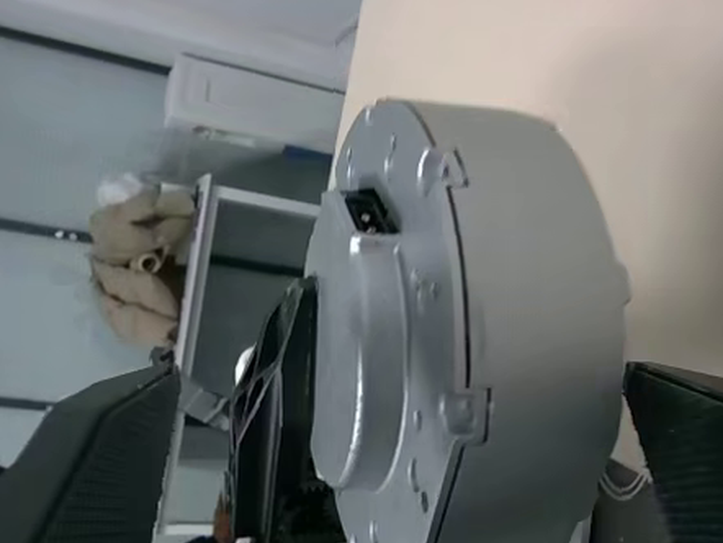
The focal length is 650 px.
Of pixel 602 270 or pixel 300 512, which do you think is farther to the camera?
pixel 300 512

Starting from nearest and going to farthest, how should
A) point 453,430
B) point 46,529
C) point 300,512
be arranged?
point 46,529 < point 453,430 < point 300,512

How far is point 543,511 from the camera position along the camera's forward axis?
0.287 feet

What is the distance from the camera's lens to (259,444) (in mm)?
150

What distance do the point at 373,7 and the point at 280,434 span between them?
0.552 meters

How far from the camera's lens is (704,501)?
0.261 ft

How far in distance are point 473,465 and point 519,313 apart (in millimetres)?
20

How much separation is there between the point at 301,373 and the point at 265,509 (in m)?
0.040

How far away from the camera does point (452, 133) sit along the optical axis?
0.096 m

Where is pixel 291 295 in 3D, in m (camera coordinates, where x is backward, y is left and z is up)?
(-0.140, 0.015, -0.005)

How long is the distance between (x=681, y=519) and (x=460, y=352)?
3.7cm

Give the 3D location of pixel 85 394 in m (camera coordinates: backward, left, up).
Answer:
(-0.078, 0.034, -0.016)

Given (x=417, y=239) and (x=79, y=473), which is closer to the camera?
(x=79, y=473)

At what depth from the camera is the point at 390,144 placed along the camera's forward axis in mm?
107

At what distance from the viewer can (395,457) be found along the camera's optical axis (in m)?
0.097

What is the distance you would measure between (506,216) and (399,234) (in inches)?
0.70

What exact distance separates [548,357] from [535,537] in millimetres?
27

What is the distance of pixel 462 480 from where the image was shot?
0.081 m

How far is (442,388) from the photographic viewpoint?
82 millimetres

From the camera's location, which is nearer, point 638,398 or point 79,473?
point 79,473

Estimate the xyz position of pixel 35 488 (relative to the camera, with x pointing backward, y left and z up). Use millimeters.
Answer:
(-60, 32, -21)

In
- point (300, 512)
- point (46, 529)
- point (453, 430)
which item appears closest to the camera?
point (46, 529)

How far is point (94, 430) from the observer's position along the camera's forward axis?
0.225ft
